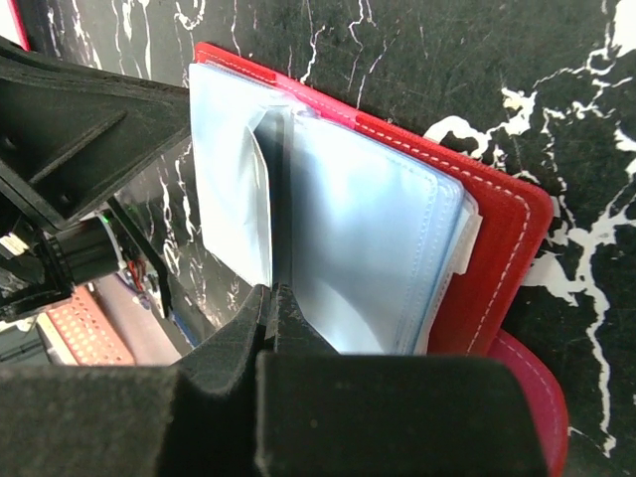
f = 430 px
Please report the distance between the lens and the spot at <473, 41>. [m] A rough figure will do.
It's roughly 0.10 metres from the lens.

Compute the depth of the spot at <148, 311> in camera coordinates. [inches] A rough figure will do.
Looks like 19 inches.

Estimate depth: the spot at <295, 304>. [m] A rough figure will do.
The camera is 0.12 metres from the spot at <295, 304>.

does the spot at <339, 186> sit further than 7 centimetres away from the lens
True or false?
True

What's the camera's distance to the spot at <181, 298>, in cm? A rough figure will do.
Estimated at 36 centimetres.

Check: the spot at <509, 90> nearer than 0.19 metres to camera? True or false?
True

